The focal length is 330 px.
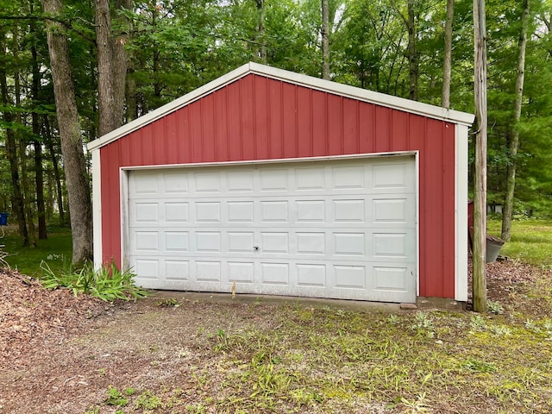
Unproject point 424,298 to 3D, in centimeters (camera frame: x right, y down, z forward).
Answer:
(191, 118, 429)

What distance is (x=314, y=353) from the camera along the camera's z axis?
3088mm

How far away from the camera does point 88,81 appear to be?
1016 cm

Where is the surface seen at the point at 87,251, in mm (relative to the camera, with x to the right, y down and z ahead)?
(-3659, 863, 6488)

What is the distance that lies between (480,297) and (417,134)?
7.14ft

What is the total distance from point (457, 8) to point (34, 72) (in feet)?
38.5

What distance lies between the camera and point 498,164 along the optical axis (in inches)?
360

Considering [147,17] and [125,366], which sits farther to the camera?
[147,17]

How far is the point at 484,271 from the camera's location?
4.07 m

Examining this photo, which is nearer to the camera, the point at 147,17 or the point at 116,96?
the point at 116,96

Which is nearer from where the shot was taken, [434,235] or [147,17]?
[434,235]

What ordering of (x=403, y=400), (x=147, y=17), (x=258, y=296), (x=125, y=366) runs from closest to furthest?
1. (x=403, y=400)
2. (x=125, y=366)
3. (x=258, y=296)
4. (x=147, y=17)

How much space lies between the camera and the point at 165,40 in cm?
715

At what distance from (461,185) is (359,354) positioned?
248 centimetres

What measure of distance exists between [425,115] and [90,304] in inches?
198

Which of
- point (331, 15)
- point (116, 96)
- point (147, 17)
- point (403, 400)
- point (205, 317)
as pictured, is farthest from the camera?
point (331, 15)

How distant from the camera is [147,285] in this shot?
5.51 m

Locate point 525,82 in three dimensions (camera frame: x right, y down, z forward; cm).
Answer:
(653, -326, 873)

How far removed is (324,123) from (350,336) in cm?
275

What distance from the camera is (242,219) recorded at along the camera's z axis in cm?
513

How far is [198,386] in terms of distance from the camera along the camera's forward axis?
8.34ft

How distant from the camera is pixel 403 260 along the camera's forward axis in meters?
4.45

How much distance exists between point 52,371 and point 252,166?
3.38 m
